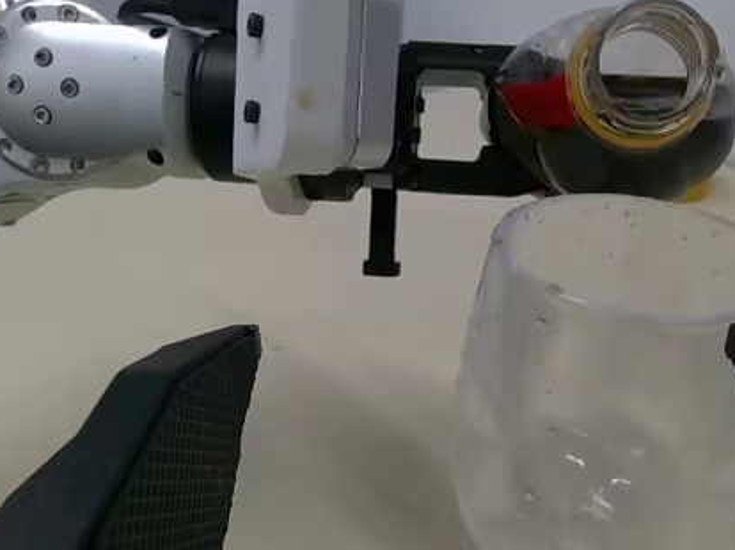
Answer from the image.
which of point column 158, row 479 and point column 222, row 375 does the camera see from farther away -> Point column 222, row 375.
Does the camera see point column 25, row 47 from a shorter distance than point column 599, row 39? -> Nope.
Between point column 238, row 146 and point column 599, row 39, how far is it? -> Approximately 10.6 centimetres.
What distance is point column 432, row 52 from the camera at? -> Approximately 22.6 centimetres.
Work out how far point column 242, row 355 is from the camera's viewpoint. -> Approximately 9.8 centimetres.
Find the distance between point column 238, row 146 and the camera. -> Approximately 21.0 centimetres.
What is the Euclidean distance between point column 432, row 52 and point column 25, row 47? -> Approximately 13.2 centimetres.
